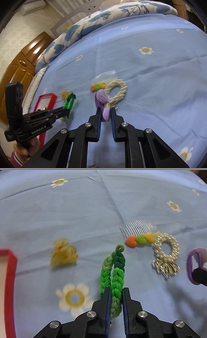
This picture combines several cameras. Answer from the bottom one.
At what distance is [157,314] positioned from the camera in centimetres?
14.4

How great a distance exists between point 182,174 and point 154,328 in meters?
0.84

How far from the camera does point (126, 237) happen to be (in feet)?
0.68

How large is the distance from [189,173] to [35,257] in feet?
3.44

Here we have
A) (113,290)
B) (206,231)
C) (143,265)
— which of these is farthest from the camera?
(206,231)

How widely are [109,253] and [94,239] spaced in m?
0.03

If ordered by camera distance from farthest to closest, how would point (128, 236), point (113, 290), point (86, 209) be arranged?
point (86, 209) > point (128, 236) > point (113, 290)

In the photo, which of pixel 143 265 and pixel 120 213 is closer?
pixel 143 265

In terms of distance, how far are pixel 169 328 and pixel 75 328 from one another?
0.199 feet

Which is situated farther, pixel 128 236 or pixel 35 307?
pixel 128 236

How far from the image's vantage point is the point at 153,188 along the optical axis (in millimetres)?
317

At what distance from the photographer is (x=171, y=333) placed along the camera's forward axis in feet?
0.18

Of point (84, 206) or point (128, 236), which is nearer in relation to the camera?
point (128, 236)

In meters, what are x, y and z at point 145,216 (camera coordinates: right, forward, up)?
(0.089, 0.242, 0.082)

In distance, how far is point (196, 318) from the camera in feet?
0.45

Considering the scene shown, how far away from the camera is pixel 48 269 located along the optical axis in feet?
0.55

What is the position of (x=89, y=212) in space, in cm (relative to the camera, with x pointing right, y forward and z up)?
(-2.9, 22.7, 8.0)

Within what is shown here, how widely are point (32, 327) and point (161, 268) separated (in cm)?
21.6

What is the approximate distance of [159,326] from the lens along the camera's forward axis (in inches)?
2.34

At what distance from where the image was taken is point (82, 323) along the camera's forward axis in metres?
0.07

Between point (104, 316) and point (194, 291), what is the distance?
18.5cm

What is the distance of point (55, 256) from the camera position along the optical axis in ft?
0.52

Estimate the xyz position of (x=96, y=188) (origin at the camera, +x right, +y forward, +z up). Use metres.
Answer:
(-0.022, 0.272, 0.163)
